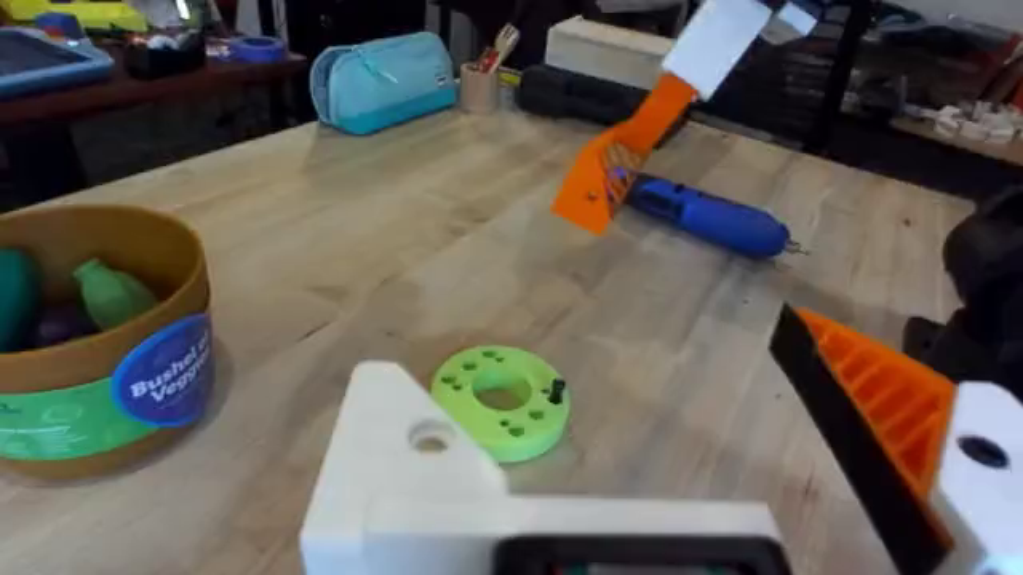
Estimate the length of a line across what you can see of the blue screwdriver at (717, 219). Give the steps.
True size ~ 4.3 cm
Endpoints: (709, 242), (725, 200)
Size in the image = sqrt((725 - 709)**2 + (242 - 200)**2) = 45 px
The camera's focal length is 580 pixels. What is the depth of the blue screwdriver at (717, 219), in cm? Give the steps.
Depth = focal length * true size / size in the image = 580 * 4.3 / 45 = 55.4 cm
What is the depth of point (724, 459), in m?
0.364
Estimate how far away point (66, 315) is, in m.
0.320
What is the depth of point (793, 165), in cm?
78.8
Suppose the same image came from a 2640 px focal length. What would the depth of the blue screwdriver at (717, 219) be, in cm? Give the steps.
Depth = focal length * true size / size in the image = 2640 * 4.3 / 45 = 252.3 cm
